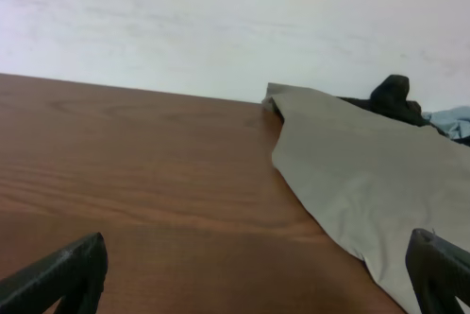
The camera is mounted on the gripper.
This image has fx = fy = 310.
> Which way should the end effector shift to line up with the khaki garment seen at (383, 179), left or right? Reply in plain English.
Right.
> How far is the khaki garment beyond where the jaws currently end, along the gripper axis (mm)? Roughly is fine. Reply in plain English.
Roughly 250 millimeters ahead of the tips.
